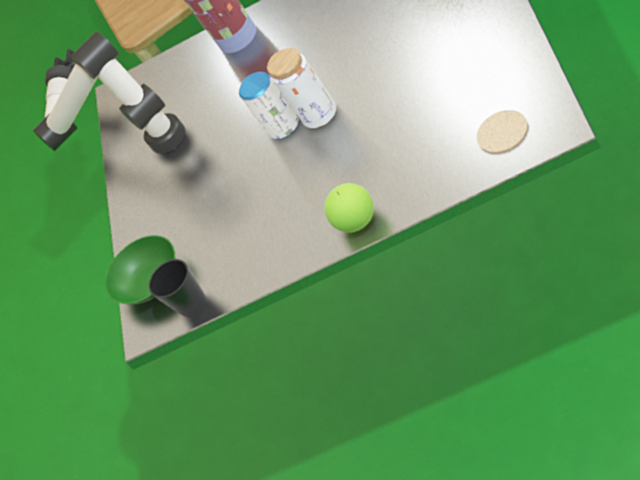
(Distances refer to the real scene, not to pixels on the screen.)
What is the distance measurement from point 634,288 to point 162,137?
102.1 cm

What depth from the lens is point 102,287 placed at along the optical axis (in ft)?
11.53

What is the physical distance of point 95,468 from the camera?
3161 mm

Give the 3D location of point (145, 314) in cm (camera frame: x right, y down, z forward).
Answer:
(-31.1, 13.3, 238.6)

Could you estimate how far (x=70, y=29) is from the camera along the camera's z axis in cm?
429.0

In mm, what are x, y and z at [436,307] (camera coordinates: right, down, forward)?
(260, 150, 2983)

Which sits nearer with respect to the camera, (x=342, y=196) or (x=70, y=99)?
(x=342, y=196)

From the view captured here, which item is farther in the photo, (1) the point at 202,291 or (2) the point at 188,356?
(2) the point at 188,356

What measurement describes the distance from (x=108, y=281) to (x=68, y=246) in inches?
50.66

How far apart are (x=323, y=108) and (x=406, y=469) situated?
2.660 feet

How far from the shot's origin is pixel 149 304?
239.7cm

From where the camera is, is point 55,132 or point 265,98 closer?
point 265,98

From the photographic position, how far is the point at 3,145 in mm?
4087

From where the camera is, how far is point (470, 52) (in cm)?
240.0

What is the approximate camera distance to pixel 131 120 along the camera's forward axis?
257.1 centimetres

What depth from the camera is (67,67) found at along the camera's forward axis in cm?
274.1

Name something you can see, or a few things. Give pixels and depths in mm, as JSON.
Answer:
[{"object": "jar", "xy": [301, 87], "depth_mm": 2382}, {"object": "can", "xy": [268, 105], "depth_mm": 2425}]

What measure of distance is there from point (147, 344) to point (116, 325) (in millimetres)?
1091
